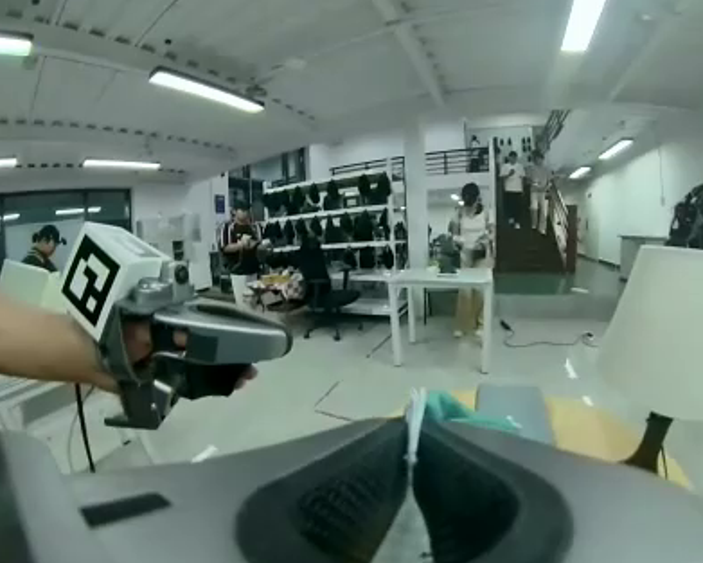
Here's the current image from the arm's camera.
Prompt: Please report the distance between the lens and pixel [660, 326]. Measure in meters. Just the number.
Response: 0.17

Prompt: I want the depth gap: how far behind pixel [491, 378] is pixel [612, 150] in meters? Just the number.
Response: 1.05

Prompt: Let me check the distance from pixel [293, 250] to pixel [392, 364]. Measure in meters. Just the number.
Response: 2.05

Prompt: Let me know the depth of pixel [369, 357]. Measure in meters. Just the number.
Response: 2.51

Prompt: From this vantage point, how far off is pixel [554, 265] in meters? Just the number.
Response: 4.10

